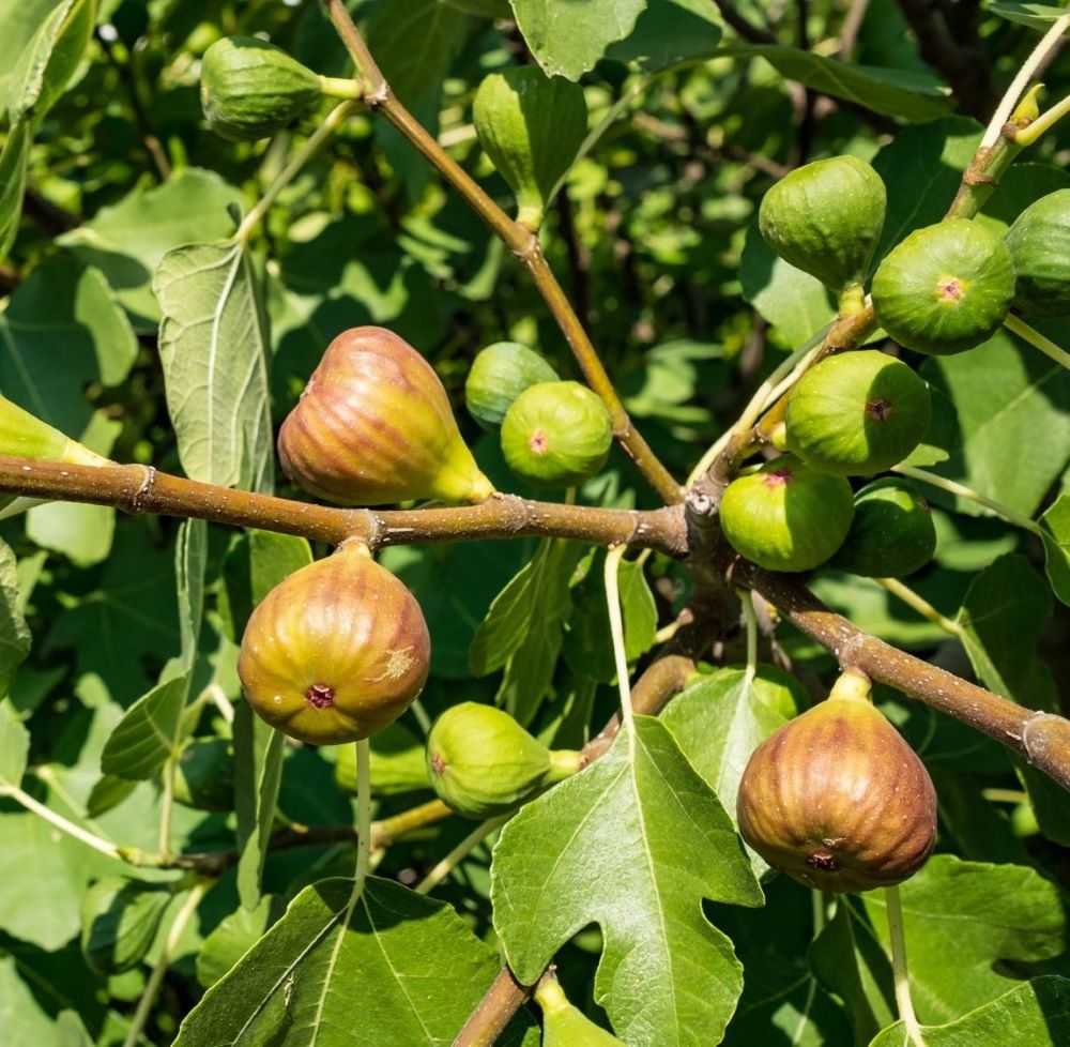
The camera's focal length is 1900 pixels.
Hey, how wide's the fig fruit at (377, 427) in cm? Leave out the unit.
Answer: 5
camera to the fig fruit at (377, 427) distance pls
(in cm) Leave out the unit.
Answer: 50
